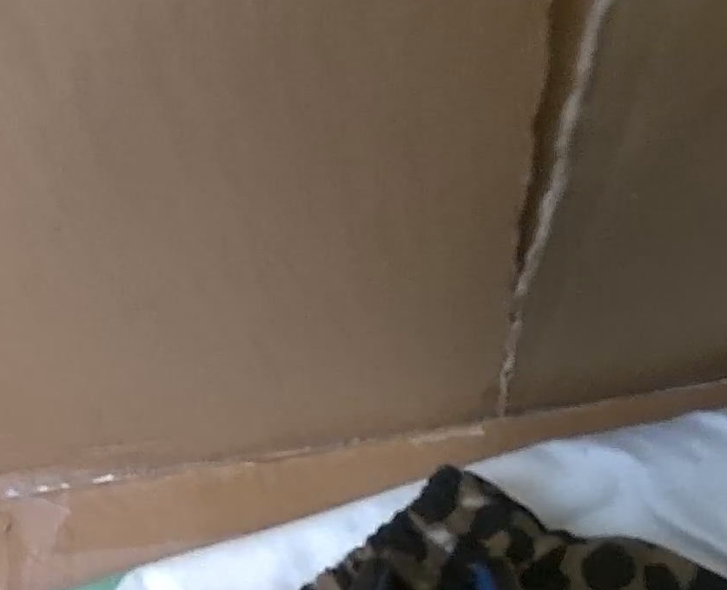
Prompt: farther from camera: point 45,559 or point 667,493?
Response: Point 45,559

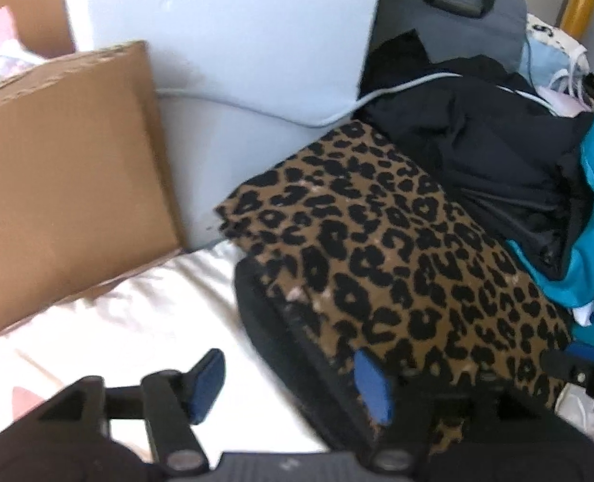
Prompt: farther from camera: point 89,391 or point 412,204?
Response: Point 412,204

